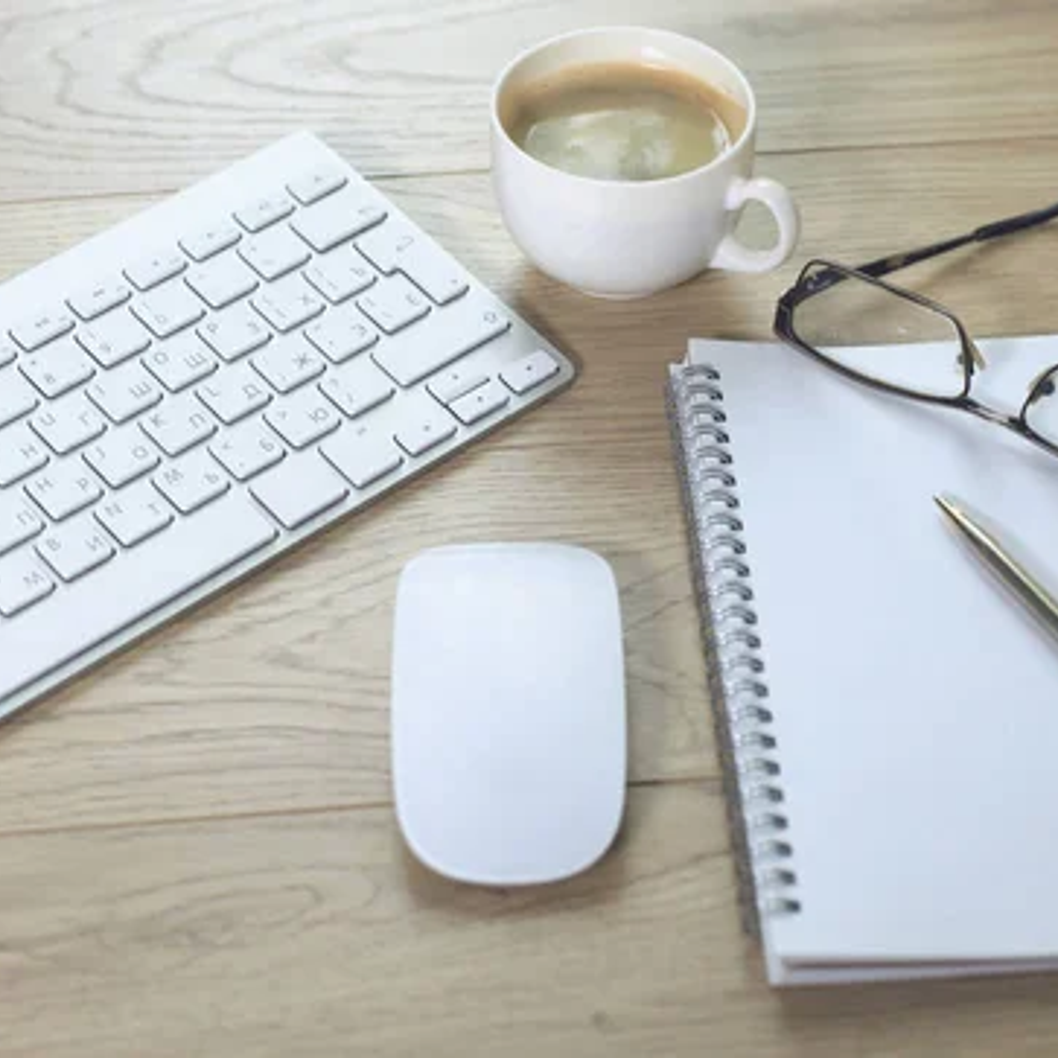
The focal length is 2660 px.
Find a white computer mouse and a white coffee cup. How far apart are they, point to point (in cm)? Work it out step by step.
White computer mouse: pixel (508, 712), depth ≈ 64.6 cm
White coffee cup: pixel (633, 208), depth ≈ 71.5 cm
Difference in the image plane ≈ 13.5 cm
Depth difference = 71.5 − 64.6 = 6.9 cm
Total distance = √(difference in the image plane² + depth difference²) = √(13.5² + 6.9²) = 15.2 cm
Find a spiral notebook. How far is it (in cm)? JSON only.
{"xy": [972, 698], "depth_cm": 66.2}
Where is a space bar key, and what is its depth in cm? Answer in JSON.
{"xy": [112, 598], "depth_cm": 67.7}
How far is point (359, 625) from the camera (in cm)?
68.4
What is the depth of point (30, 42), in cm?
83.0
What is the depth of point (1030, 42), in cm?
84.2
